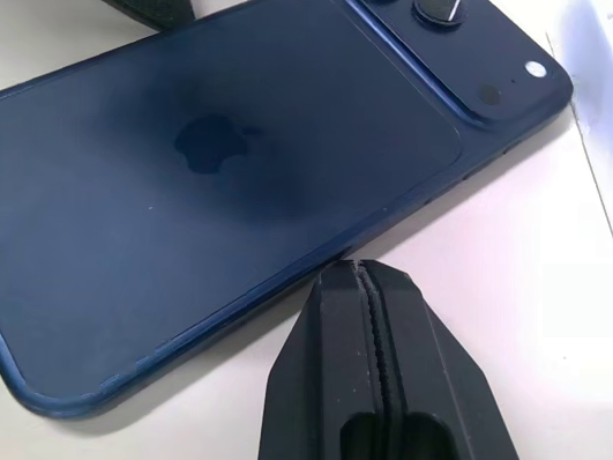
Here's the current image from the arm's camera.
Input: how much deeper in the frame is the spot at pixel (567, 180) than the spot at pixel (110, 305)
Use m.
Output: roughly 0.043 m
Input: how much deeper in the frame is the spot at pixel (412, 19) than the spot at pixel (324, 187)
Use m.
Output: roughly 0.029 m
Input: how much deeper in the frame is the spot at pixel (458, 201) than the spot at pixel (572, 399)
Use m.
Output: roughly 0.021 m
